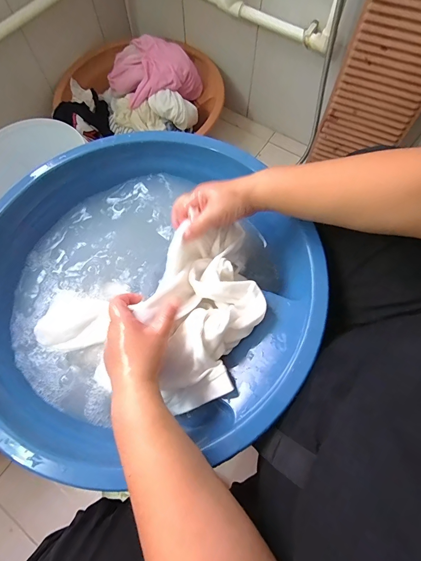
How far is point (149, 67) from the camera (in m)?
0.818
